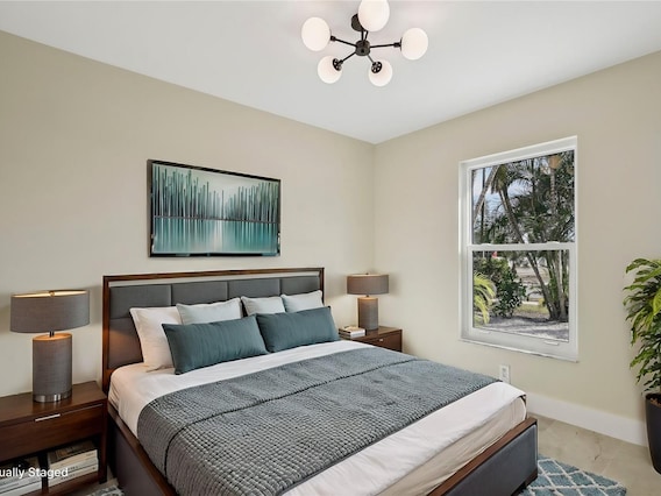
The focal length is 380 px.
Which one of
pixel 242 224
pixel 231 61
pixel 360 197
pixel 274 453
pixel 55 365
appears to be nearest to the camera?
pixel 274 453

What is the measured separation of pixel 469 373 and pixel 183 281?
7.31ft

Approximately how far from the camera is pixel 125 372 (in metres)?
2.50

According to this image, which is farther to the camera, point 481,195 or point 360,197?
point 360,197

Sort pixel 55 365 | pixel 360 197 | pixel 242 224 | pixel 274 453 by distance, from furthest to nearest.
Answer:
pixel 360 197, pixel 242 224, pixel 55 365, pixel 274 453

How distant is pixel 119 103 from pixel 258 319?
1.89m

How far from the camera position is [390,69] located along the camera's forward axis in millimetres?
2264

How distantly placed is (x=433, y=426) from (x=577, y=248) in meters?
2.00

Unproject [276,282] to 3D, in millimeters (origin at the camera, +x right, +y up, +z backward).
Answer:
(-506, -322, -3546)

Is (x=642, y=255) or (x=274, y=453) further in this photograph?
(x=642, y=255)

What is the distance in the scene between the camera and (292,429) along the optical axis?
1657mm

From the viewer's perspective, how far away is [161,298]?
2.86 metres

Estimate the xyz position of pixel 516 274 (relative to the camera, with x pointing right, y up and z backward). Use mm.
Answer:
(1674, -237, -3390)

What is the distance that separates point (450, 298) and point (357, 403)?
2086 millimetres

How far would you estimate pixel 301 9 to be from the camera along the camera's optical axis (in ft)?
6.84

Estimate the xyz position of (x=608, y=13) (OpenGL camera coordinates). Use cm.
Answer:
(154, 130, -208)

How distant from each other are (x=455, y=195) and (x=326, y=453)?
9.44ft

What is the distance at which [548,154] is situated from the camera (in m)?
3.15

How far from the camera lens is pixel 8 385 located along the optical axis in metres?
2.32

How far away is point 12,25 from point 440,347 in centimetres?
410

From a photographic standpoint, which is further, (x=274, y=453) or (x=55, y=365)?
(x=55, y=365)

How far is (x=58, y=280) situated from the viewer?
248 centimetres

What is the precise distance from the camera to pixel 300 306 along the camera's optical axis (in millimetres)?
3374
